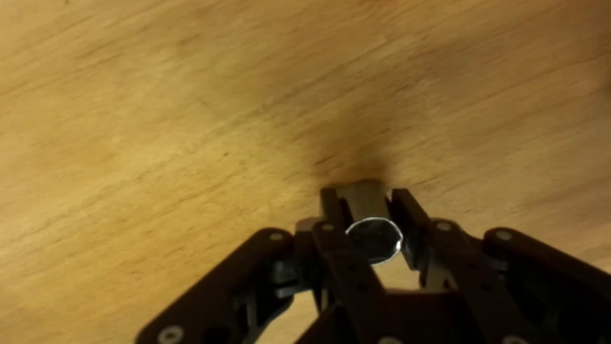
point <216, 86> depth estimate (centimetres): 14.8
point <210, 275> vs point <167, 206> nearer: point <210, 275>
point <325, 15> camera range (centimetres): 13.7
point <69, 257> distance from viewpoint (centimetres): 18.7
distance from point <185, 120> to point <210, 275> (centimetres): 8.1
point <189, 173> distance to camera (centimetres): 16.7
